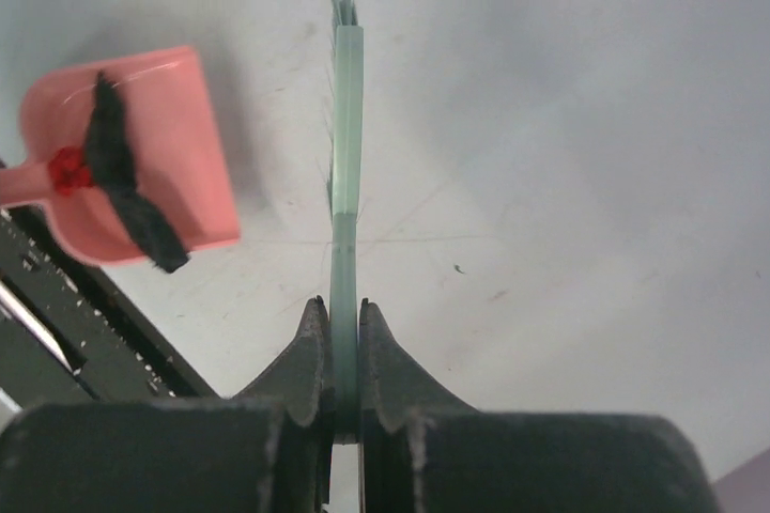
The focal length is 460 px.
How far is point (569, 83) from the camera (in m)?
0.39
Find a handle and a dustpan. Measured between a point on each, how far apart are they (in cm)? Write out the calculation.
Handle: pixel (20, 187), depth ≈ 31.8 cm
Dustpan: pixel (171, 128), depth ≈ 34.5 cm
Gap across the image ≈ 10.7 cm
Depth gap = 34.5 − 31.8 = 2.7 cm
Total distance = √(gap across the image² + depth gap²) = √(10.7² + 2.7²) = 11.0 cm
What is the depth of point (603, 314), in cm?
43.6
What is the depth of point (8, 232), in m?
0.39
